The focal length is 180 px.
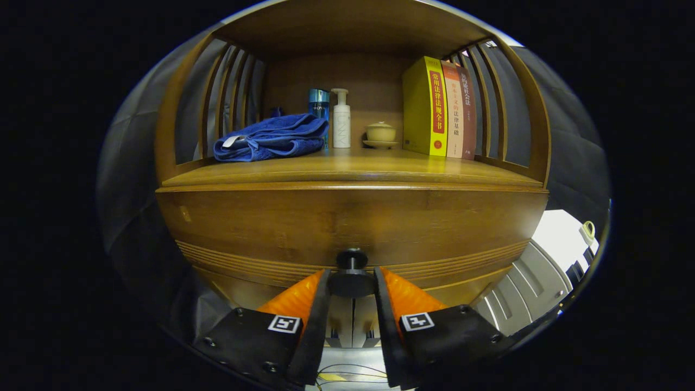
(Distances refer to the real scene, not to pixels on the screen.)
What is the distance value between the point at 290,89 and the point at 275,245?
1.695 ft

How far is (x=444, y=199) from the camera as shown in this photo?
0.404 feet

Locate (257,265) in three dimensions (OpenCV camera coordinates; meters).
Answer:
(-0.093, 0.070, 0.145)

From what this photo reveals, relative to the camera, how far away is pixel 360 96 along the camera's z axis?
417 millimetres

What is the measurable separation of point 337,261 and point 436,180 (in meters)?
0.105

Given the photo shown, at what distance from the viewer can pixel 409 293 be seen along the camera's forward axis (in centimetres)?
9.4

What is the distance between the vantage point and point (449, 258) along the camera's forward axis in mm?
146

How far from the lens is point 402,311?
76mm

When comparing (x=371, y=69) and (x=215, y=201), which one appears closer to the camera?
(x=215, y=201)

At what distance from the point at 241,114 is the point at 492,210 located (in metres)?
0.523

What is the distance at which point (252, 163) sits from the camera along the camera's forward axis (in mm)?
194

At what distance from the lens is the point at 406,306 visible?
0.080m

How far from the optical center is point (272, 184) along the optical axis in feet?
0.398

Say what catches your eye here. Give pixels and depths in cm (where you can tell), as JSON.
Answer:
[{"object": "blue bottle", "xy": [318, 103], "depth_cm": 36.3}, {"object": "countertop", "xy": [353, 168]}, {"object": "white pump bottle", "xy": [341, 120], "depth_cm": 40.0}, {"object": "folded blue towel", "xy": [271, 139], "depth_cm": 21.2}, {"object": "saucer", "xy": [381, 143], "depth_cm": 38.9}, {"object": "white cabinet", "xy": [527, 288]}]

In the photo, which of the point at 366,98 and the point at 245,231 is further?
the point at 366,98

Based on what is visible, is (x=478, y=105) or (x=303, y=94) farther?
(x=303, y=94)

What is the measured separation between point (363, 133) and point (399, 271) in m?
0.418

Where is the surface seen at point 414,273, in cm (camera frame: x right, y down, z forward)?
(5.8, 7.8, 14.9)
